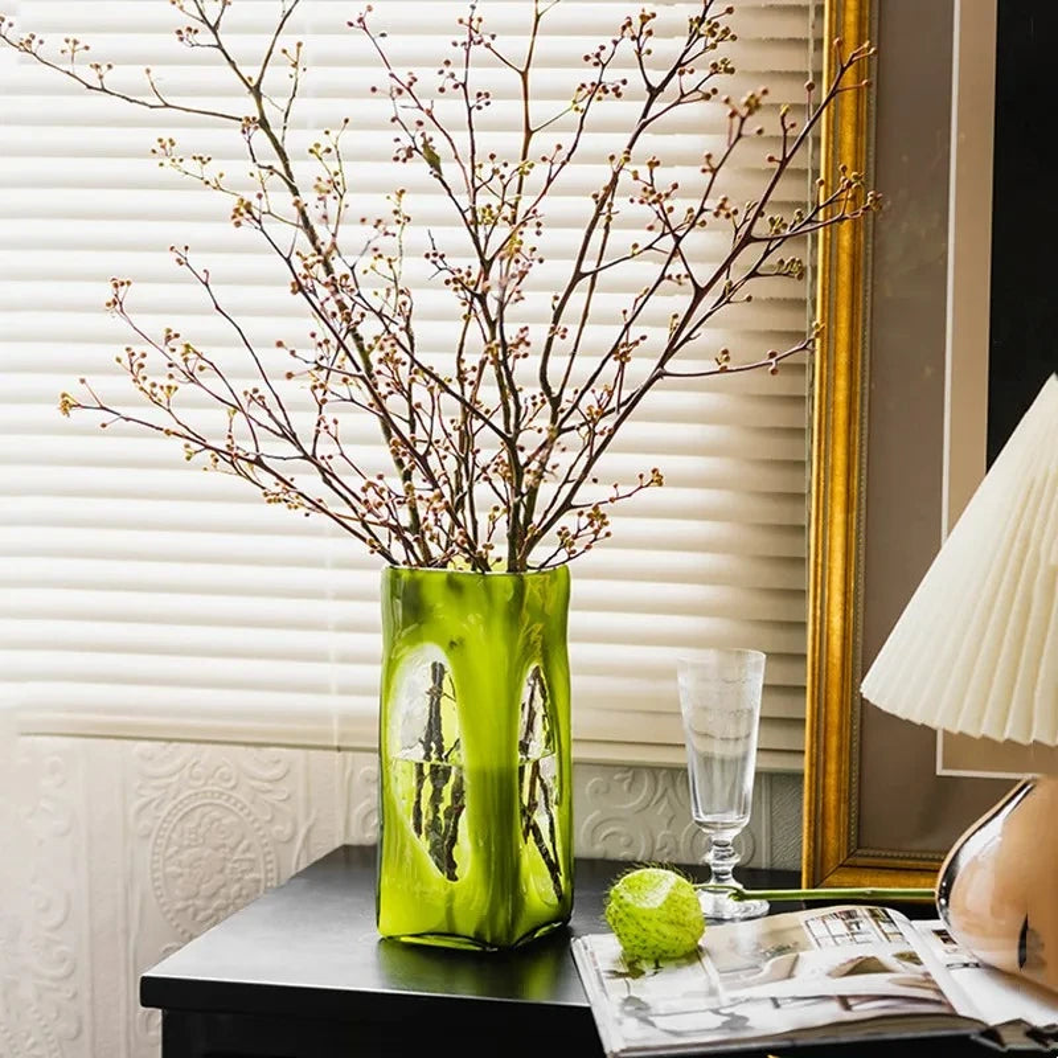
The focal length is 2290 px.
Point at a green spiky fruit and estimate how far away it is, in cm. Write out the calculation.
Position in the image: (655, 914)
Edge pixels: (611, 886), (697, 942)
Span in the image = √((697 − 611)² + (942 − 886)²) = 103 px
Real span ≈ 6.7 cm
Distance = focal length × real span / span in the image = 2290 × 6.7 / 103 = 149.0 cm
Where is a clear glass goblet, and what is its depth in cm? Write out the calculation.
Position in the image: (721, 761)
Edge pixels: (718, 647), (726, 917)
Span in the image = √((726 − 718)² + (917 − 647)²) = 270 px
Real span ≈ 18.9 cm
Distance = focal length × real span / span in the image = 2290 × 18.9 / 270 = 160.3 cm
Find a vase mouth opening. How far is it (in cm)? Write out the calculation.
Position in the image: (476, 571)
Edge pixels: (384, 568), (568, 573)
Span in the image = √((568 − 384)² + (573 − 568)²) = 184 px
Real span ≈ 12.4 cm
Distance = focal length × real span / span in the image = 2290 × 12.4 / 184 = 154.3 cm
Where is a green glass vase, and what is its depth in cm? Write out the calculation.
Position in the image: (474, 757)
Edge pixels: (474, 947), (476, 574)
Span in the image = √((476 − 474)² + (947 − 574)²) = 373 px
Real span ≈ 25.4 cm
Distance = focal length × real span / span in the image = 2290 × 25.4 / 373 = 155.9 cm
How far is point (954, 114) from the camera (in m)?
1.664
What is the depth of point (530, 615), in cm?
155.8
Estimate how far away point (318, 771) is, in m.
1.866
